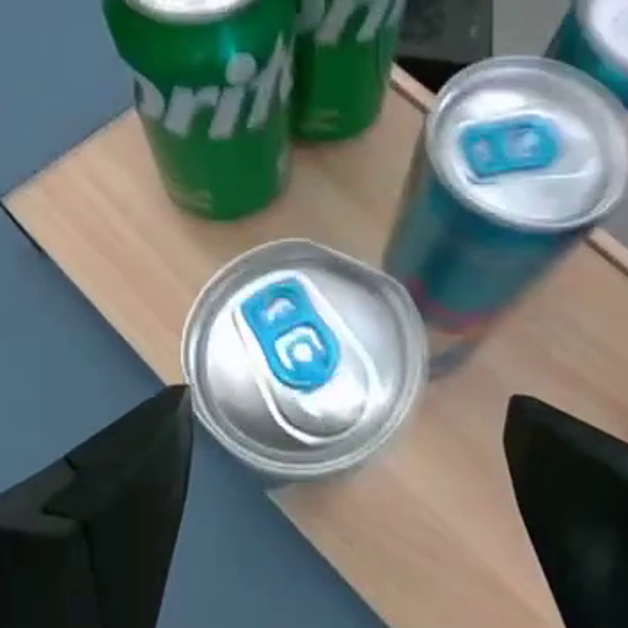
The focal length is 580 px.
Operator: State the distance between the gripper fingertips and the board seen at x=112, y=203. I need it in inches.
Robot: 8.5 in
